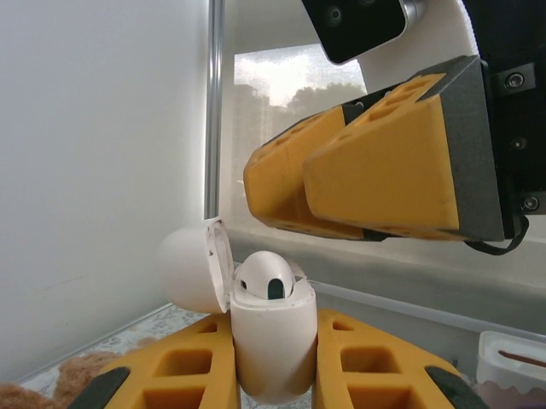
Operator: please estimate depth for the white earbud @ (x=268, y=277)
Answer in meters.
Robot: roughly 0.075 meters
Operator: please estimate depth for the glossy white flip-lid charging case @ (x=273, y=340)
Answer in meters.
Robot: roughly 0.070 meters
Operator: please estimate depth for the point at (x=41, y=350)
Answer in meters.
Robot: roughly 0.644 meters
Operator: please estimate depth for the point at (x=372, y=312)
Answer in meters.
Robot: roughly 0.829 meters
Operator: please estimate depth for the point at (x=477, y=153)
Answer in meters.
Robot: roughly 0.096 meters
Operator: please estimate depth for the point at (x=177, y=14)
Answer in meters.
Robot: roughly 0.818 meters
